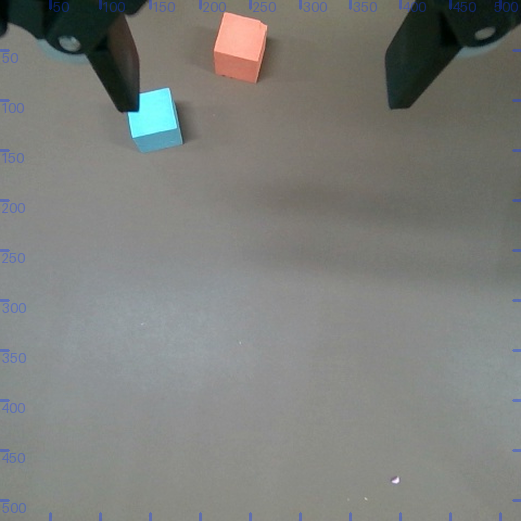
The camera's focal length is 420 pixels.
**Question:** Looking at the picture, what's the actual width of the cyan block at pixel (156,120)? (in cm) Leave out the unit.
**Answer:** 6.6

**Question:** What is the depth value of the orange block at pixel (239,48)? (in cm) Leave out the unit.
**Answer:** 56.5

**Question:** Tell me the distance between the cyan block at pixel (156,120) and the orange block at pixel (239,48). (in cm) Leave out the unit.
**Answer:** 15.1

